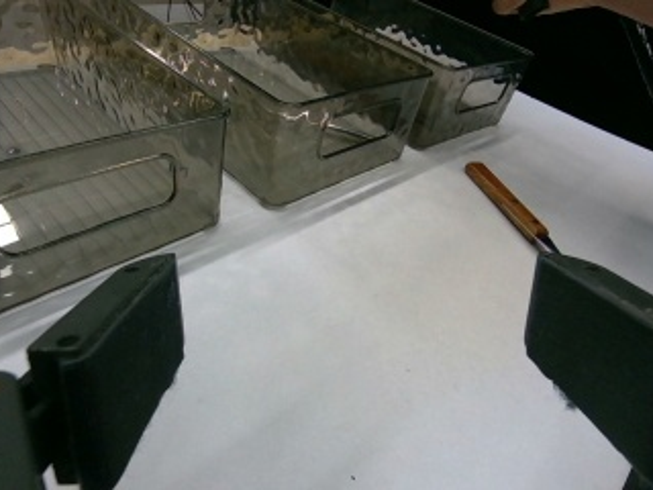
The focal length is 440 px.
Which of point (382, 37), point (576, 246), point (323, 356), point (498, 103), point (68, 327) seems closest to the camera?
point (68, 327)

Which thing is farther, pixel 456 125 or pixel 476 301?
pixel 456 125

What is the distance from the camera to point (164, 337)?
0.294 ft

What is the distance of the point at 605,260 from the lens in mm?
336

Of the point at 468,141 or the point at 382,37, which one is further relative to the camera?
the point at 468,141

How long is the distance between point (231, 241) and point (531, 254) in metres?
0.213

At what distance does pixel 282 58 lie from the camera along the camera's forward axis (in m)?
0.474

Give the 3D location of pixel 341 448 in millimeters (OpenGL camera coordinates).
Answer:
(6, -86, -187)

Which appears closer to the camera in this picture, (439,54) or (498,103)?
(498,103)

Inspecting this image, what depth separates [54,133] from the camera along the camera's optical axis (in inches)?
12.24

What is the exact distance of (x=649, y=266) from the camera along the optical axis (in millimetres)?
342

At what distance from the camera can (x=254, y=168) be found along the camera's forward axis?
0.953 feet

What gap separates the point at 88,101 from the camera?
13.77 inches

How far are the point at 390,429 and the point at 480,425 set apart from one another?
4.5 cm

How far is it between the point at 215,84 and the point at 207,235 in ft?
0.325

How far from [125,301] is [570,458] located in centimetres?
21.5

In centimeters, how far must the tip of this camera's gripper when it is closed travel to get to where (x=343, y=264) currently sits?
15.9

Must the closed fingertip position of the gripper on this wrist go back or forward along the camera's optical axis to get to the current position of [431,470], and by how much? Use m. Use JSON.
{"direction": "forward", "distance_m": 0.074}

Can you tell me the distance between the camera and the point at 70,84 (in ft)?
1.194

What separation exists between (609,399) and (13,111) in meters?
0.394

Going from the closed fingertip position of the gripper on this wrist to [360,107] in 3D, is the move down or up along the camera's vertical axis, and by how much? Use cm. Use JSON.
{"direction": "up", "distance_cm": 9.8}

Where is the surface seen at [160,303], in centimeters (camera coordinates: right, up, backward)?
(-3.3, -1.2, -8.7)

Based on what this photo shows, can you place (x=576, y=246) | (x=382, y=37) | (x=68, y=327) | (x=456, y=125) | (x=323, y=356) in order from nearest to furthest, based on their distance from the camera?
1. (x=68, y=327)
2. (x=323, y=356)
3. (x=576, y=246)
4. (x=382, y=37)
5. (x=456, y=125)

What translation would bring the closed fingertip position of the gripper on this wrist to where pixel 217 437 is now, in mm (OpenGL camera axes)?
(-52, -71, -65)

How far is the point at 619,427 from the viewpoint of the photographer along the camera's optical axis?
0.074 m

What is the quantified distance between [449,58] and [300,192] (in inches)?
12.09

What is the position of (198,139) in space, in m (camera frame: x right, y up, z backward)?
(-0.064, 0.053, -0.222)
